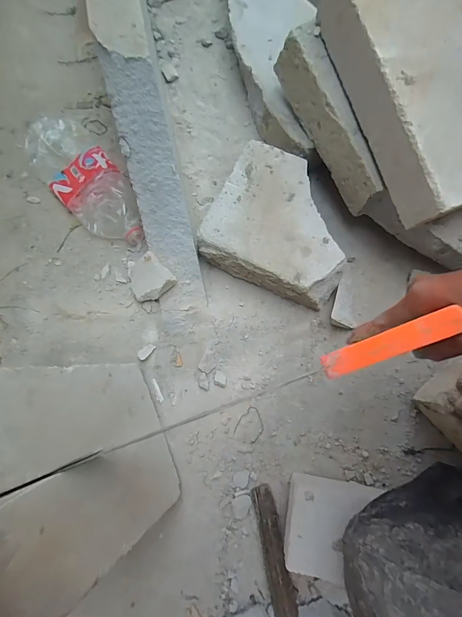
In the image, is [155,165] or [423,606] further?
[155,165]

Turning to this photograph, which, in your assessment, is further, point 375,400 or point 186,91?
point 186,91

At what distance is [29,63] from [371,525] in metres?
0.99

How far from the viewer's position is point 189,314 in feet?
1.74

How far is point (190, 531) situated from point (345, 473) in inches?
9.33

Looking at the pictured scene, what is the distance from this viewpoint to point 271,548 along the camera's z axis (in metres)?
0.44

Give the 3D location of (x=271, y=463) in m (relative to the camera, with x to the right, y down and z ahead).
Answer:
(0.061, 0.229, 0.486)

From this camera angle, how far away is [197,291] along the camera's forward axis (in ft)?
1.74

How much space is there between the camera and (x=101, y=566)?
293 millimetres

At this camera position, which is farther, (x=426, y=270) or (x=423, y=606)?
(x=426, y=270)

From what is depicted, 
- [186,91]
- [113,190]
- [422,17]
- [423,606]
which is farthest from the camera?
[186,91]

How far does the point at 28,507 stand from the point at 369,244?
57.9 centimetres

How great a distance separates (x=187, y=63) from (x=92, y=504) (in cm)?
77.6

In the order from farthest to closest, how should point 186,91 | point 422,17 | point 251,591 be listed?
point 186,91
point 251,591
point 422,17

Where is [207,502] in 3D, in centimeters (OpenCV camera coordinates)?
(-3.4, 27.9, 47.2)

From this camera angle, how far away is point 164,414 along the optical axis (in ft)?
1.64

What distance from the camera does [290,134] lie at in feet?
1.77

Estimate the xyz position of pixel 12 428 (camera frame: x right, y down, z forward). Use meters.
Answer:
(-0.180, 0.099, 0.269)

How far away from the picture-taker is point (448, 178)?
14.93 inches

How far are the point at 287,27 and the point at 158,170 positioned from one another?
0.38m

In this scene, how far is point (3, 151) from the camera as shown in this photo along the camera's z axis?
2.060ft

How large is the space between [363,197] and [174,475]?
485 mm

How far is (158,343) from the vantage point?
53.1 centimetres
